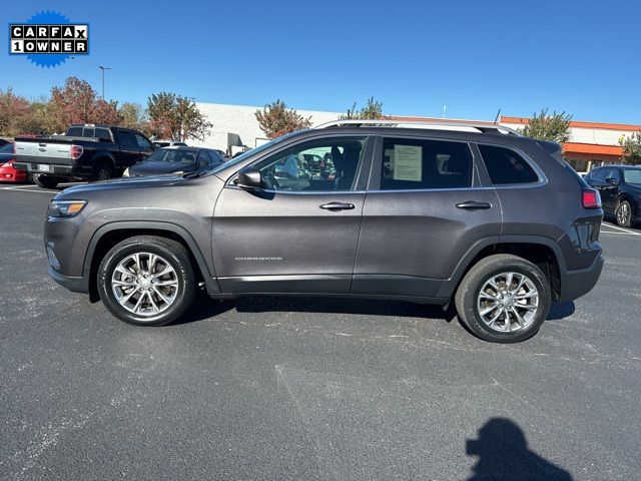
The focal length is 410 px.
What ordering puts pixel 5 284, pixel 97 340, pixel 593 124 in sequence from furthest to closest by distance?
pixel 593 124 > pixel 5 284 > pixel 97 340

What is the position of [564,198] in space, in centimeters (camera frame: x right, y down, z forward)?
(217, -37, 365)

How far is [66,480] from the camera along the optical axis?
204cm

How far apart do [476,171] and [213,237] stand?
7.81 feet

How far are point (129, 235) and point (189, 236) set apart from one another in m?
0.65

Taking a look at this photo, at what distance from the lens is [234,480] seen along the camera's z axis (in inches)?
82.4

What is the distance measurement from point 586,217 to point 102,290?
4.39m

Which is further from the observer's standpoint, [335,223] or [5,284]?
[5,284]

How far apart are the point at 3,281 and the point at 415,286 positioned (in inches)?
182

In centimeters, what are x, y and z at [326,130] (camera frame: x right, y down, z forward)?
(5, -99, 369)

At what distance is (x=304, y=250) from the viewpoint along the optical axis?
11.7 ft

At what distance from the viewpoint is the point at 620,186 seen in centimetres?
1219

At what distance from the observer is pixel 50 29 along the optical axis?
1408 cm

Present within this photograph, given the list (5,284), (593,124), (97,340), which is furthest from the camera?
(593,124)

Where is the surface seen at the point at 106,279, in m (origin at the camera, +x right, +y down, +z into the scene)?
(-1.90, 0.34, 3.65)

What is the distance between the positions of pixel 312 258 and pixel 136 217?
61.2 inches

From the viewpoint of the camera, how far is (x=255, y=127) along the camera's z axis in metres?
40.2

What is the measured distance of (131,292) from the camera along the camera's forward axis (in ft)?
12.2

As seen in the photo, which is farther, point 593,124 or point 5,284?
point 593,124

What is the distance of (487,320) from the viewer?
3.77 meters

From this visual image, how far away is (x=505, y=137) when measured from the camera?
3766 mm

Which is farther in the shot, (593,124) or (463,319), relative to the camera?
(593,124)

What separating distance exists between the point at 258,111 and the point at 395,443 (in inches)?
1564
